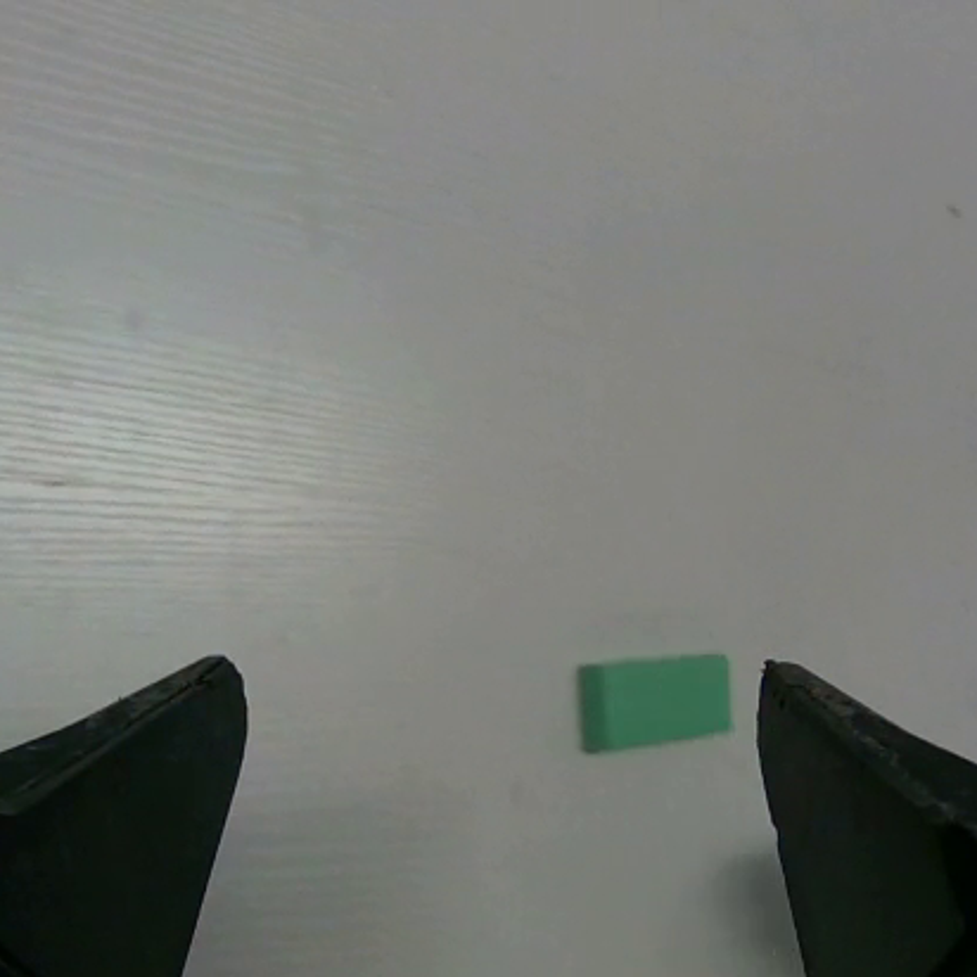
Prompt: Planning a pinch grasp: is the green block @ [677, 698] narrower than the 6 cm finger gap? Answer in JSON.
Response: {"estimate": true}

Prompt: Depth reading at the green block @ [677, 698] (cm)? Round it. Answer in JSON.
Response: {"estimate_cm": 35}

